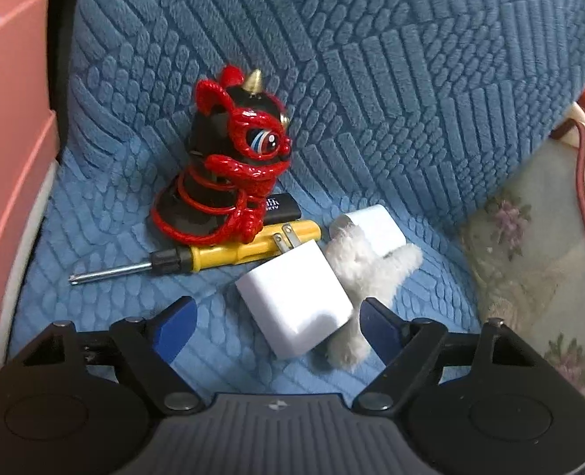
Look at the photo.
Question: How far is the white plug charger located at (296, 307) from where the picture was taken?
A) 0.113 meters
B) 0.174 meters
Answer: B

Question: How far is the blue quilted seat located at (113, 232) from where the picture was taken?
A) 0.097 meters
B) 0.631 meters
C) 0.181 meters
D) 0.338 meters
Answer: C

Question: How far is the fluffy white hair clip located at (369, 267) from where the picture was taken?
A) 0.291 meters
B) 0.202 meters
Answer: B

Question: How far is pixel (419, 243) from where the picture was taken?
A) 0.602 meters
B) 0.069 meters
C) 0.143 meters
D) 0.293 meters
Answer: D

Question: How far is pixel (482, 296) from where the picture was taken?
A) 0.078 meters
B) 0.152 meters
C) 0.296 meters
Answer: C

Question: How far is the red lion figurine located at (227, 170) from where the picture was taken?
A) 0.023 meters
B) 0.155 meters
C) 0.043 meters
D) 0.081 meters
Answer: B

